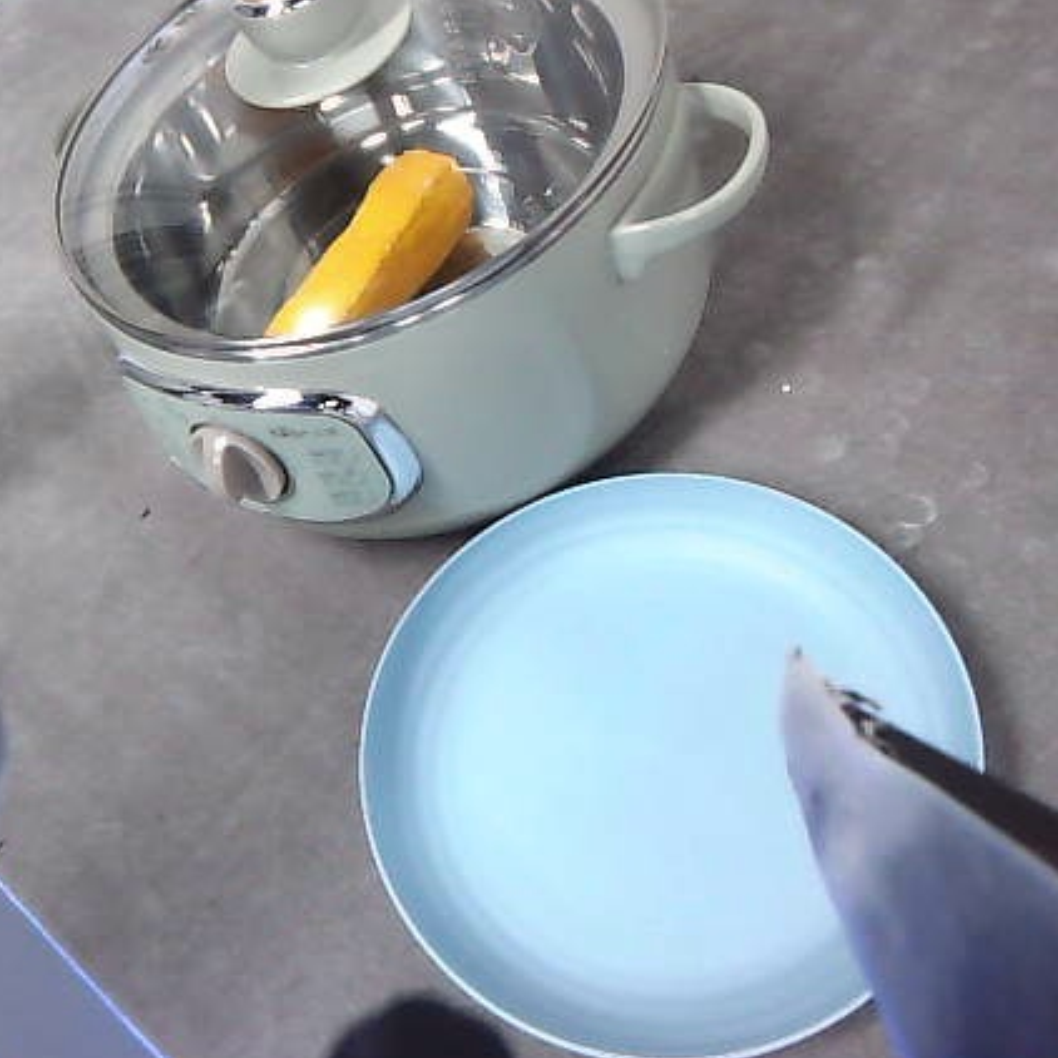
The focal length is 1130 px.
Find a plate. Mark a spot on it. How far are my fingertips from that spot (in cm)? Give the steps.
Where the fingertips would meet: pixel (402, 708), depth ≈ 13.4 cm
Plate: pixel (673, 758), depth ≈ 38.3 cm
Ahead = object depth − fingertip depth = 38.3 − 13.4 = 24.9 cm
Right of the fingertips ≈ 9.1 cm
Down from the fingertips ≈ 6.5 cm
Straight-line distance = √(ahead² + right² + down²) = √(24.9² + 9.1² + 6.5²) = 27.3 cm
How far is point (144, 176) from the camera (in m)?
0.467
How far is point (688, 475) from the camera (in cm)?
44.8
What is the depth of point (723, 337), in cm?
48.0
